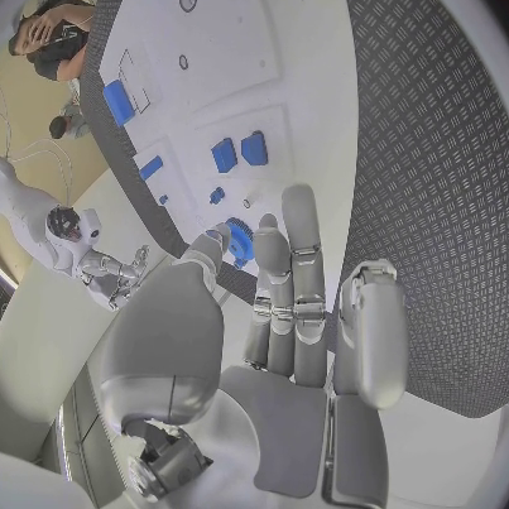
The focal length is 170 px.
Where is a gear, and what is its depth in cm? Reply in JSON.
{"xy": [239, 243], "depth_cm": 22.5}
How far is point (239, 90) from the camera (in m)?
0.107
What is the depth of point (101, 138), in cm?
37.3
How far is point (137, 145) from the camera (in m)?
0.264
